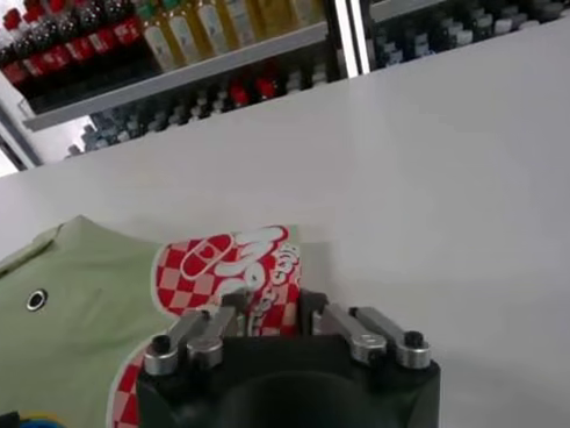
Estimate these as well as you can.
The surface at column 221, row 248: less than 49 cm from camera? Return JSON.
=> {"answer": true}
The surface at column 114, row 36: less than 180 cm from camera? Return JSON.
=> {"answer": true}
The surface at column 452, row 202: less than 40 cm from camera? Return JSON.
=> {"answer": true}
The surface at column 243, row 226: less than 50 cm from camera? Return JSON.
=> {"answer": true}
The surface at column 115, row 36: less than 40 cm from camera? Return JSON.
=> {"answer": false}
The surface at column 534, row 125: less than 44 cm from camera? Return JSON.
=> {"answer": true}
